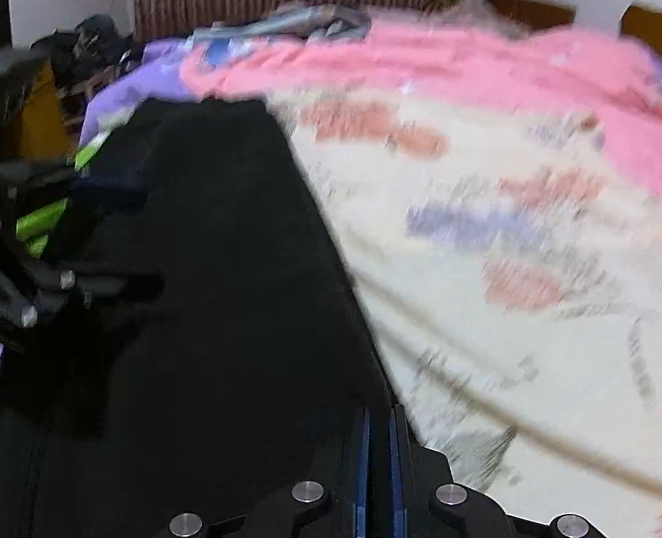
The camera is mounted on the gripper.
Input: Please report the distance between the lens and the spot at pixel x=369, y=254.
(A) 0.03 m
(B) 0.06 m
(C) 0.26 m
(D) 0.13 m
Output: (C)
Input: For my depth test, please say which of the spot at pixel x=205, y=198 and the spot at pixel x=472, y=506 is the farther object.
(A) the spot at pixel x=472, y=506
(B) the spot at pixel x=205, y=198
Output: (B)
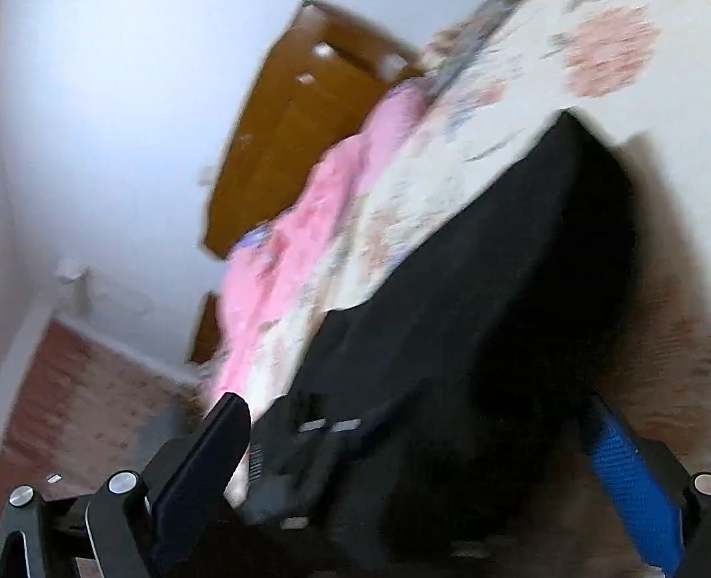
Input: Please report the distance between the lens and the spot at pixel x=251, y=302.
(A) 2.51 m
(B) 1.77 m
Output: (B)
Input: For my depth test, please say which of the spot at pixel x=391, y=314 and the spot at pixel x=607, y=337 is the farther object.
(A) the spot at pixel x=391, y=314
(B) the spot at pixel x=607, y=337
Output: (A)
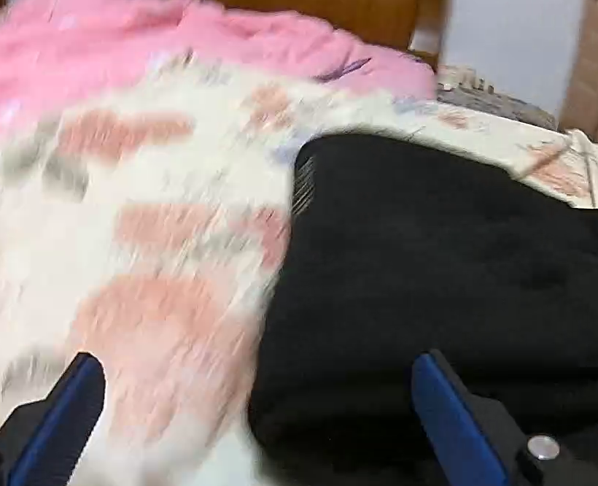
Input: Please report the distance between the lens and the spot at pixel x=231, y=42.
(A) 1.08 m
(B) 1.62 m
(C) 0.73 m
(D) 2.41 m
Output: (A)
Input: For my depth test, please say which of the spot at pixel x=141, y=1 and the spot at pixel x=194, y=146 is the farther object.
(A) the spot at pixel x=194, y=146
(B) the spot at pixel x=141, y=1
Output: (B)
